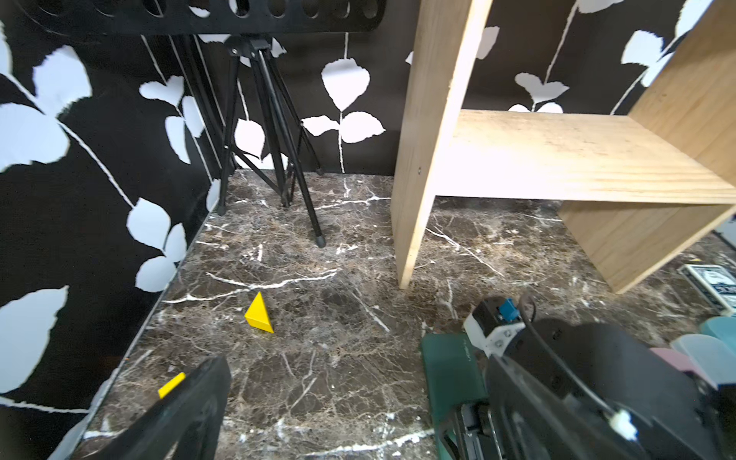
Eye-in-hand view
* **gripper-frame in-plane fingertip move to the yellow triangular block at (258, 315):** 14.9 cm left; 19.3 cm down
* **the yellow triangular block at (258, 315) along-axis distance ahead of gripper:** 21.6 cm
